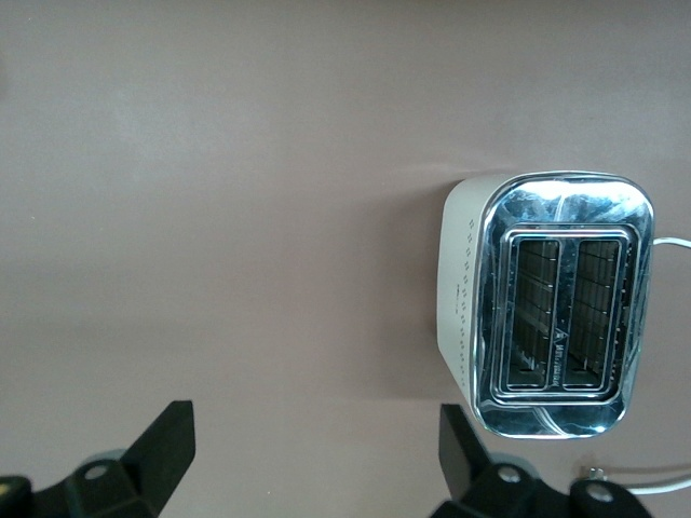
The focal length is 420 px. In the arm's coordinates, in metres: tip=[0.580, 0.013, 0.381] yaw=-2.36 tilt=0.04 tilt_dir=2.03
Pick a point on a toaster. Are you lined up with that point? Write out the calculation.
Toaster: pixel (543, 277)
Going straight down, the gripper lands at: (341, 260)
Offset right in the image ≈ 0.190 m
Offset up in the image ≈ 0.007 m, ignoring height (the point only appears below the landing spot because of the viewpoint)
Image right, in the arm's axes = (cos(yaw), sin(yaw)) = (cos(-2.36), sin(-2.36)) = (-0.710, -0.704)
Image up, in the arm's axes = (-sin(yaw), cos(yaw)) = (0.704, -0.710)
Move = offset right × image right + offset up × image up = 0.190 × (-0.710, -0.704) + 0.007 × (0.704, -0.710) = (-0.130, -0.139) m
Goal = tip + move = (0.580, 0.013) + (-0.130, -0.139) = (0.450, -0.126) m
Length of the move = √((-0.130)² + (-0.139)²) = 0.190 m
Lined up (within 0.02 m)? 0.190 ≥ 0.02, so no
